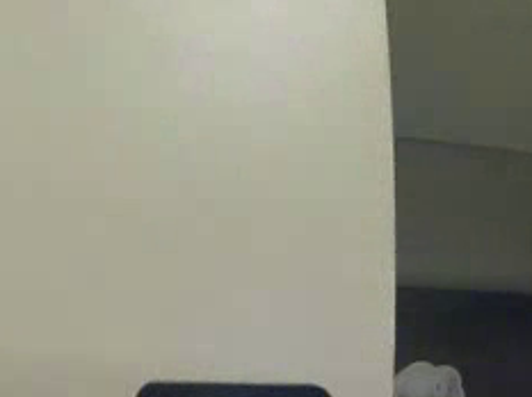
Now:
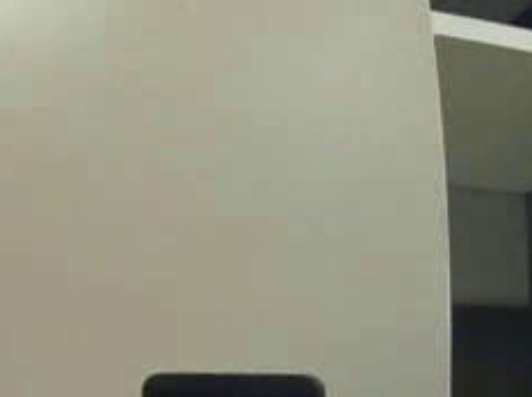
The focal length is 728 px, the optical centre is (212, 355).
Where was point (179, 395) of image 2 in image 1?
moved
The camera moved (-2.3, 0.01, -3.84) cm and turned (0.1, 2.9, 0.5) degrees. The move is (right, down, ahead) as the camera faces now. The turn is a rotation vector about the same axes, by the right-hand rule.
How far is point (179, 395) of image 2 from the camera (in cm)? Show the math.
Match in image 1: it moved, so can't triangulate
Estimated depth ≈ 10.8 cm
